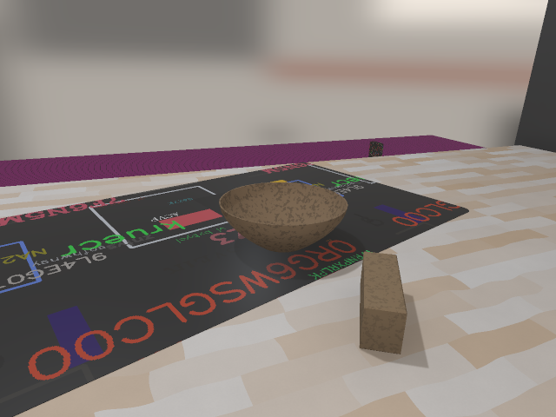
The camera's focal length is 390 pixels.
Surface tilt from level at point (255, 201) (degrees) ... 53 deg
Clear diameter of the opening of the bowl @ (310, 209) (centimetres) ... 10 cm
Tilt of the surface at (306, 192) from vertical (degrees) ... 23 deg
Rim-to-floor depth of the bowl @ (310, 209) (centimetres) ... 3 cm
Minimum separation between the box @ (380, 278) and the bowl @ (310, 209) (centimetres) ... 4 cm
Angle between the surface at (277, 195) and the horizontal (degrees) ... 58 deg
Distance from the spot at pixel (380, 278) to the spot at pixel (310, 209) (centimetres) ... 14 cm
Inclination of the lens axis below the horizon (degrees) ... 21 deg
